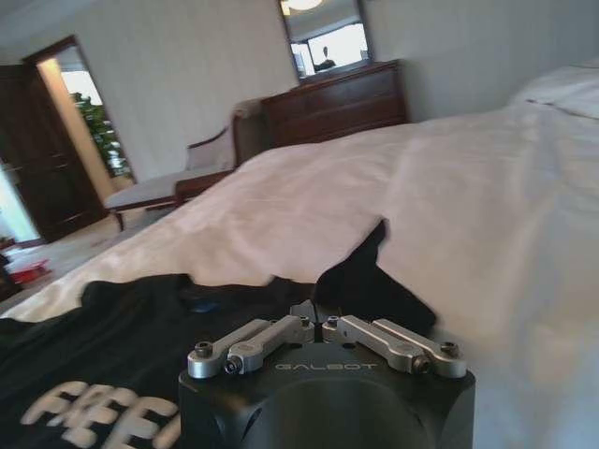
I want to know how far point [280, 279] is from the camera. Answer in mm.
463
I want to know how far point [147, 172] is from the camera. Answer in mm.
4339
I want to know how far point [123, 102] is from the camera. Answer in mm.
4065
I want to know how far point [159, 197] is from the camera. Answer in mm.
3455
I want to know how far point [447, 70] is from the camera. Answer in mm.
2951
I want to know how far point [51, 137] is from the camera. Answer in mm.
4338
